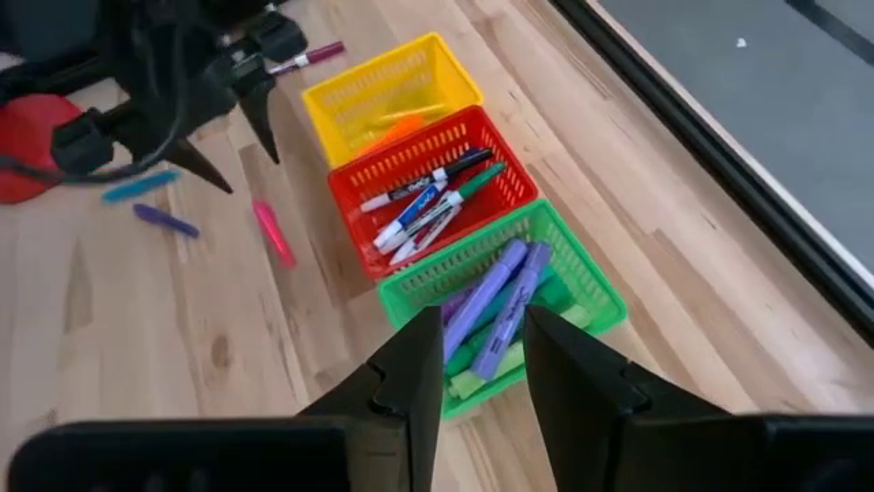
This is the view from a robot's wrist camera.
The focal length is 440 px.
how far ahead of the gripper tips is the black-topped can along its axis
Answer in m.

This image doesn't seem to have a black-topped can in it.

How should I move, left or right, to get my gripper in line with the green basket seen at column 505, row 294?

To center on the green basket seen at column 505, row 294, the arm must translate right.

